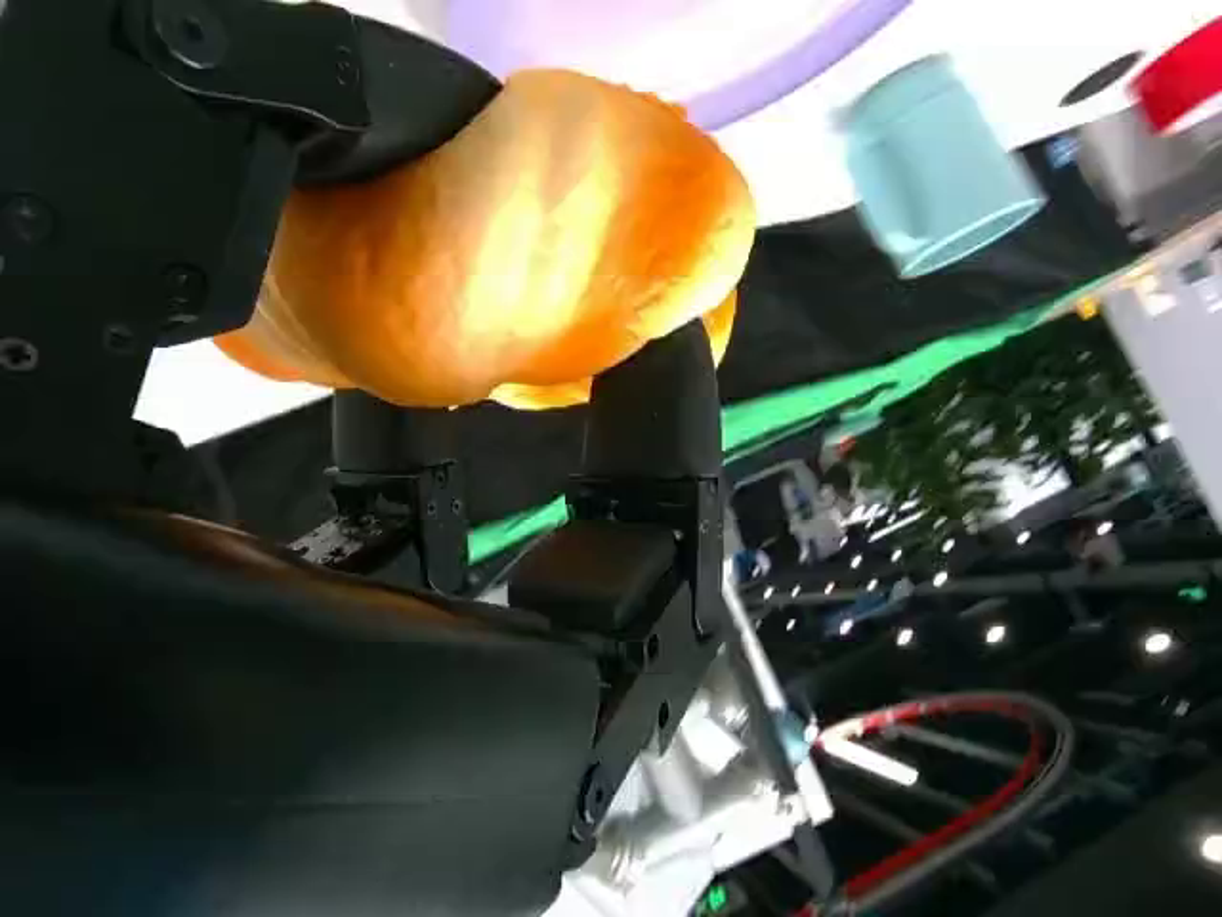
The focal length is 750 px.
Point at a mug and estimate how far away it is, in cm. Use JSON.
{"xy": [940, 182], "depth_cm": 38.5}
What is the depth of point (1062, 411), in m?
3.906
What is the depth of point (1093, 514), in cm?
439.9
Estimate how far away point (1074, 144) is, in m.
0.961
